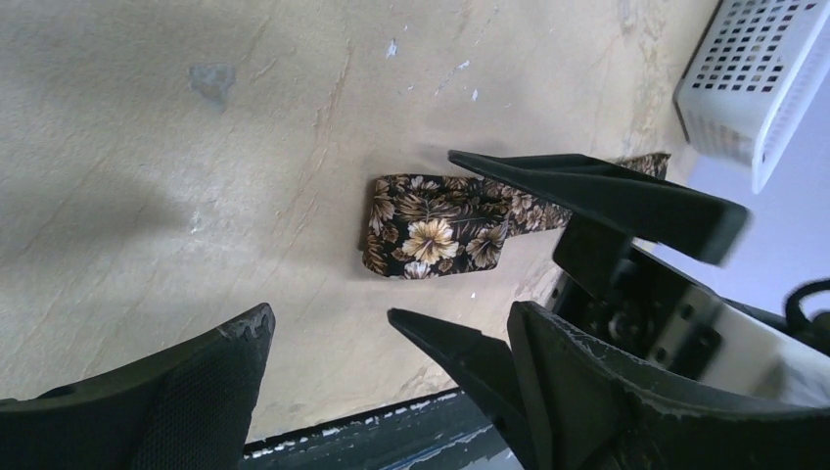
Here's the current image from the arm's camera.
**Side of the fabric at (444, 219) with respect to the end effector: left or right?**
The fabric at (444, 219)? right.

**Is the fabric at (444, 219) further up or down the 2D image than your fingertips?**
The fabric at (444, 219) is further up in the 2D image.

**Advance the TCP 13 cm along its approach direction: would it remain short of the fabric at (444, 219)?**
No.

